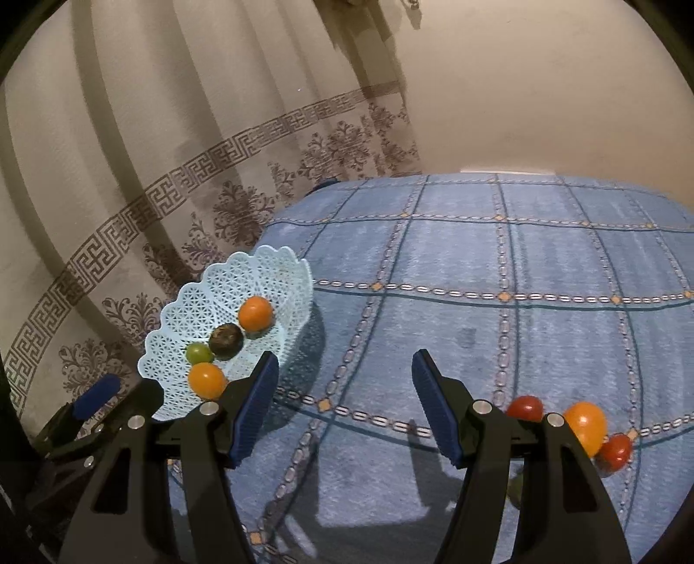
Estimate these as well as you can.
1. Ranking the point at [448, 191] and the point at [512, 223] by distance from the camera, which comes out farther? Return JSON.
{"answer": "point at [448, 191]"}
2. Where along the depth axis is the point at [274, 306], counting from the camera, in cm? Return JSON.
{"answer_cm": 29.3}
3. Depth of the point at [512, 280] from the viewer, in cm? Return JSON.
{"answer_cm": 22.2}
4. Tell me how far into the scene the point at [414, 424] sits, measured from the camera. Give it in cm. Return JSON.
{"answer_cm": 16.6}
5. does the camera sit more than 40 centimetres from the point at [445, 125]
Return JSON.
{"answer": true}
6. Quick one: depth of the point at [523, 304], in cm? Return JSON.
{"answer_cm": 20.0}
